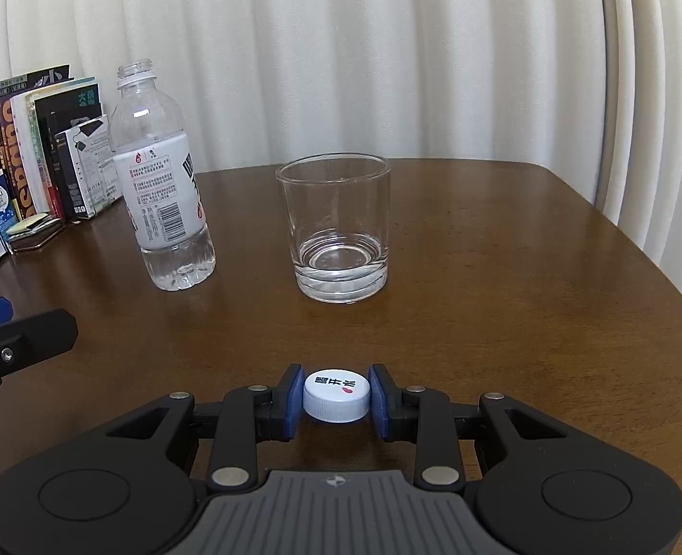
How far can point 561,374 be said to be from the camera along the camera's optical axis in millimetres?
155

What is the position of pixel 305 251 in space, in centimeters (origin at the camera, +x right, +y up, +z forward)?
(-2.1, 1.6, 21.9)

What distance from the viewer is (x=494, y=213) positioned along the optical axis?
323 millimetres

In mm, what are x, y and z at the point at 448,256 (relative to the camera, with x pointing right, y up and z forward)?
(80, 15, 262)

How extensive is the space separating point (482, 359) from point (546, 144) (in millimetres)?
451

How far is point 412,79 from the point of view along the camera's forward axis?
1.611ft

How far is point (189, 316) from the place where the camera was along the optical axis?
229 millimetres

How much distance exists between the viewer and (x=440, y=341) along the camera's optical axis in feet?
0.620

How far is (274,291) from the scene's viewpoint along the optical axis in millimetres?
244

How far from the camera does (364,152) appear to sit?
56.0 cm

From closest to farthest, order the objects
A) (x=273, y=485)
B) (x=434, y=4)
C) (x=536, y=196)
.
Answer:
(x=273, y=485), (x=536, y=196), (x=434, y=4)

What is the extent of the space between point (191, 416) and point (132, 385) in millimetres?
130

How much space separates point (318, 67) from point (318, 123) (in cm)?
9.4

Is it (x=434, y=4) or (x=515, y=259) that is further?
(x=434, y=4)

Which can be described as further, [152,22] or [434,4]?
[152,22]

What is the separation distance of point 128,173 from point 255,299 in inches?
4.81

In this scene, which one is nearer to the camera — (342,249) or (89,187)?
(342,249)

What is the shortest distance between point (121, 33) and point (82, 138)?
0.250 meters

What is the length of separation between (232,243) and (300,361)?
0.555 ft

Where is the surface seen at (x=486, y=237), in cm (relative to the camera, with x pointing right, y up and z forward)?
(12.0, 3.4, 28.3)

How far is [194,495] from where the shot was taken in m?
0.049

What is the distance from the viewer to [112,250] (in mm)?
344

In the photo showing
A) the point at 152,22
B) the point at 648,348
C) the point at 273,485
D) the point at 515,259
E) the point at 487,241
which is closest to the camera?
the point at 273,485
